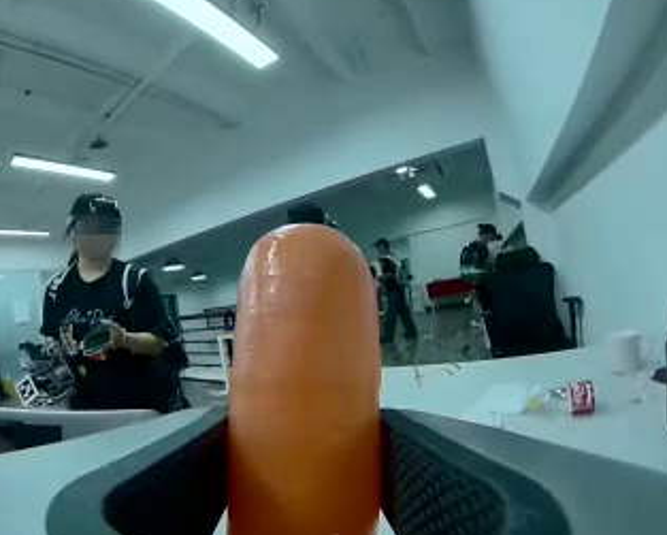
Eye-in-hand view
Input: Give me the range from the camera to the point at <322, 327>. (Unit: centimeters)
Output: Approximately 9.3 cm
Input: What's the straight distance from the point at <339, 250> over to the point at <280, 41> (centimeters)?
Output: Approximately 295.2 cm
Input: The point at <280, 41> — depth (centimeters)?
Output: Approximately 232.5 cm
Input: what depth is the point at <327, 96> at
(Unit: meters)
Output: Approximately 3.045 m
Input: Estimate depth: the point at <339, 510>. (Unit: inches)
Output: Approximately 3.2 in
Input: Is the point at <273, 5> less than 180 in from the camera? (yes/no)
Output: Yes
